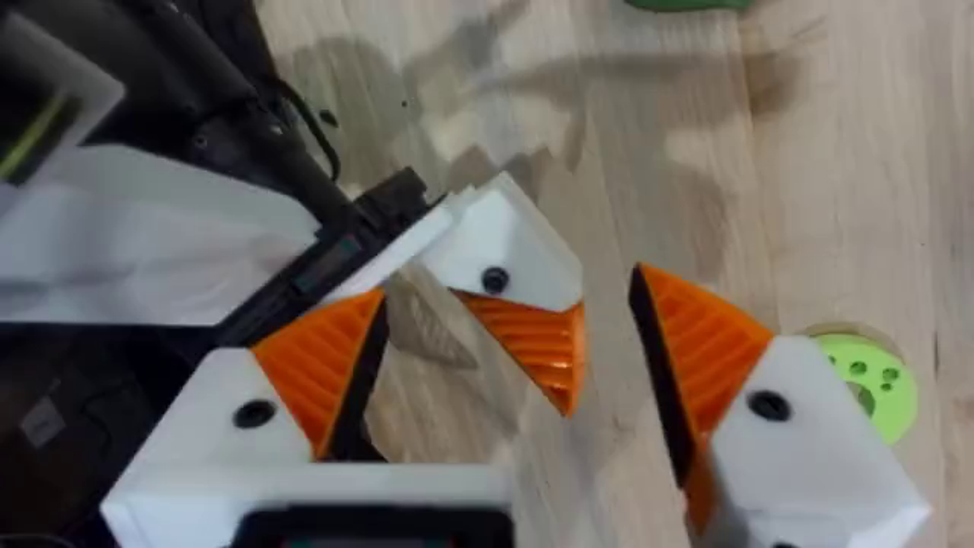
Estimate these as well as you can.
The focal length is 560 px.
Input: What length does the green disc at (866, 382) have?
Output: 7.3 cm
